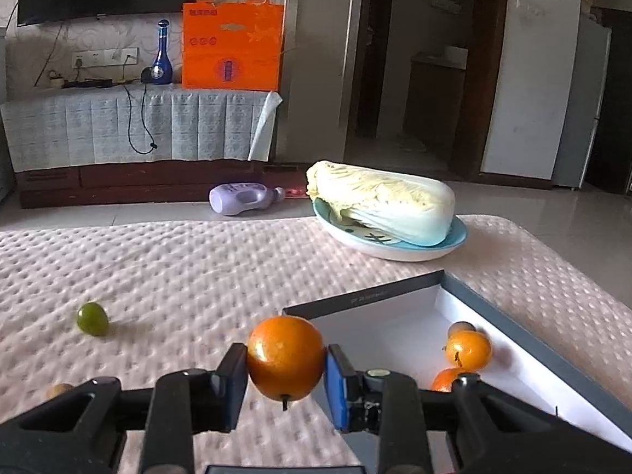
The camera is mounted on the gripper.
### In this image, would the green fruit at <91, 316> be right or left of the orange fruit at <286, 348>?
left

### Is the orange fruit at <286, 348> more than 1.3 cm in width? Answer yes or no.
Yes.

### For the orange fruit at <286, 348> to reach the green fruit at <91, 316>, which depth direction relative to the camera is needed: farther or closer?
farther

